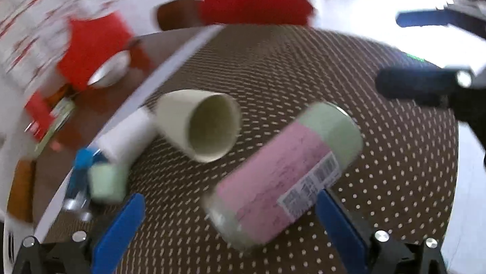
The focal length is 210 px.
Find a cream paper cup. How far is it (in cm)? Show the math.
Location: (202, 124)
Edge pixels: (153, 119), (240, 132)
Size in pixels = √((240 - 153)² + (132 - 119)²) = 88 px
True size ≈ 12.1 cm
Depth = focal length × true size / size in pixels = 210 × 12.1 / 88 = 28.9 cm
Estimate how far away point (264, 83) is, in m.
0.31
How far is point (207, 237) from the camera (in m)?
0.20
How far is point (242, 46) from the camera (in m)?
0.41
